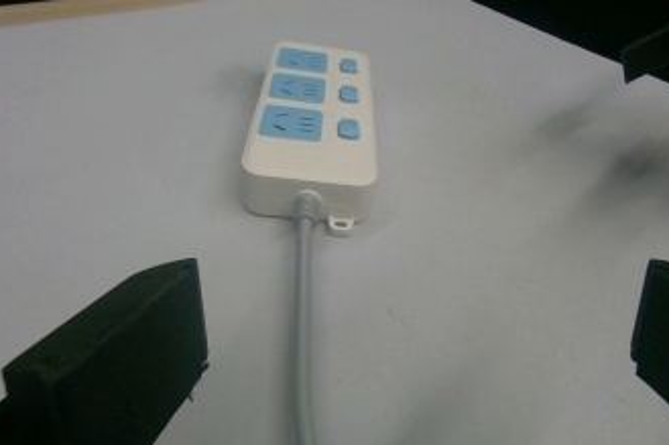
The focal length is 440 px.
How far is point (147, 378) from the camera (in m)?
0.070
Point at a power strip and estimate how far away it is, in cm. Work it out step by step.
Location: (310, 139)
Endpoints: (252, 119), (374, 150)
Size in the image = sqrt((374 - 252)^2 + (150 - 119)^2) = 126 px
Physical size ≈ 7.2 cm
Depth = focal length * physical size / size in the image = 440 * 7.2 / 126 = 25.1 cm
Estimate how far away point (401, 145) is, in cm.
31.0
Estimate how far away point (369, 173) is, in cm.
23.4
